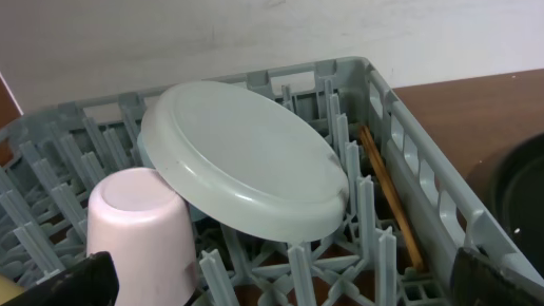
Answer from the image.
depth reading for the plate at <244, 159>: 246 millimeters
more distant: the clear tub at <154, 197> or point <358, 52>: Can't see any clear tub
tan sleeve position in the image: Not in this picture
